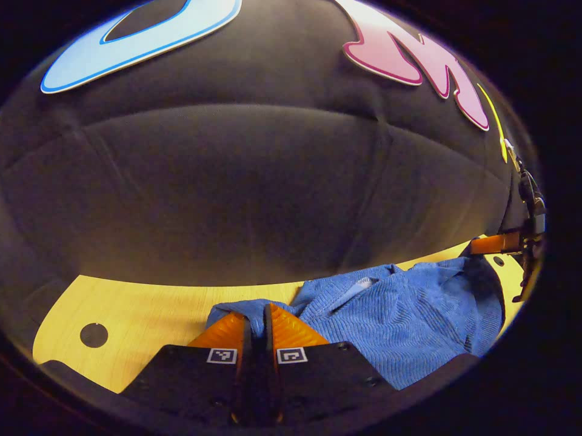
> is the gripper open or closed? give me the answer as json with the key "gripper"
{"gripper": "mostly closed"}
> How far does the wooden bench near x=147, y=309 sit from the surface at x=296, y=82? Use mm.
approx. 371 millimetres
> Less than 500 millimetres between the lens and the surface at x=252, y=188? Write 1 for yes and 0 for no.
1
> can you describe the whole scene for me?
a rumpled blue ribbed cloth is lying on a light yellowish wooden table, with a pair of orange gripper fingers in front of it. behind the table there's a dark backdrop with big light blue and pink shapes that look like letters. on the right edge you can see part of another dark device with an orange piece.
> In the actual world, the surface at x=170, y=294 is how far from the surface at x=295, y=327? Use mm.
approx. 228 millimetres
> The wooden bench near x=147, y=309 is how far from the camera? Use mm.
approx. 196 millimetres
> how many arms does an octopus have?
an octopus has eight arms.
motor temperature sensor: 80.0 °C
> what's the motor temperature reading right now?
the motor temperature reads 80.0 °C.
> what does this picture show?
it's a wide-angle view from a gripper with orange fingers, facing a crumpled blue cloth on a wooden table in front of a dark backdrop.
